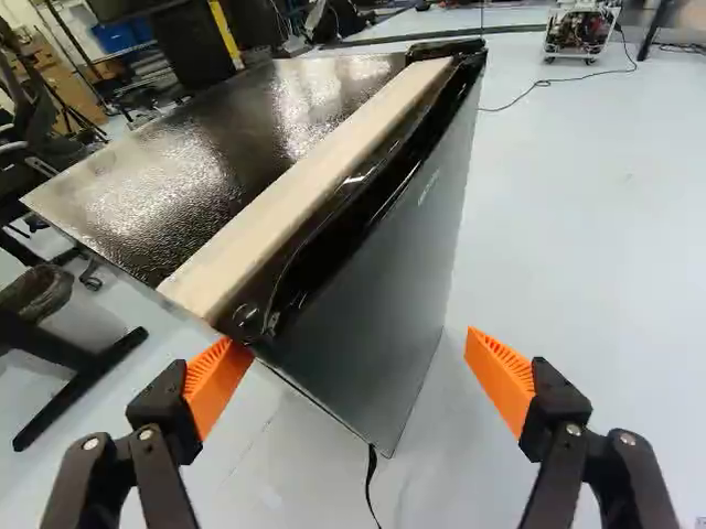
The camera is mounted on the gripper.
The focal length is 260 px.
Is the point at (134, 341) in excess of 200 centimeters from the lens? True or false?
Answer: False
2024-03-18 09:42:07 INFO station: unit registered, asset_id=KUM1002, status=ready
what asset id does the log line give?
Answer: the asset id is KUM1002.
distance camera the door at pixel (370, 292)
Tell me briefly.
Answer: Along the camera's viewing axis, the door at pixel (370, 292) is 23.4 centimeters out.
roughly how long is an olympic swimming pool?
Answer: 50 metres
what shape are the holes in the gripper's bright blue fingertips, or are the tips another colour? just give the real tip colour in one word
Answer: orange
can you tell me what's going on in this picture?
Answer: a gripper is reaching toward a boxy appliance with a shiny dark top and a grey front, standing on a pale floor in a cluttered workshop-like room.
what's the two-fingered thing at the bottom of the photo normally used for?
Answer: it's a gripper, used for grabbing and holding things.
